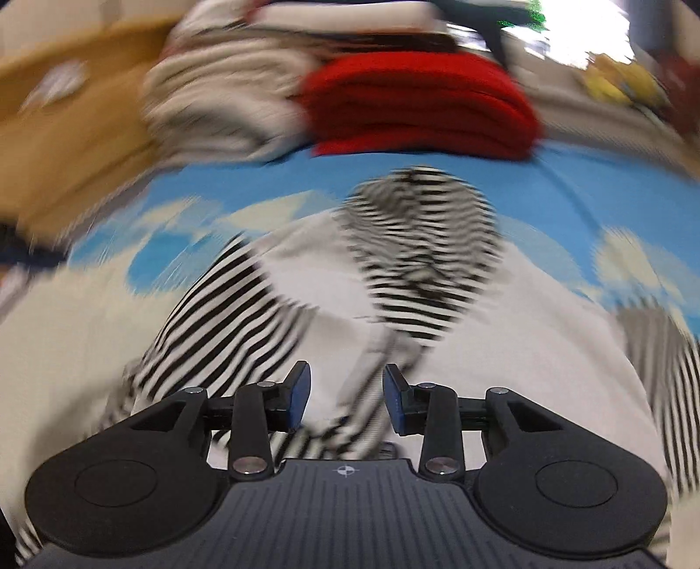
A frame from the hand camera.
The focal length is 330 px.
The spot at pixel [371, 41] closer than the spot at pixel [116, 205]?
a) No
b) Yes

b) Yes

From the camera, how far is the spot at pixel [584, 400]?
a) 9 inches
b) 5 inches

a) 9 inches

In this picture, how far from the camera is the spot at pixel [394, 134]?
a) 28 inches
b) 14 inches
c) 4 inches
d) 7 inches

a) 28 inches

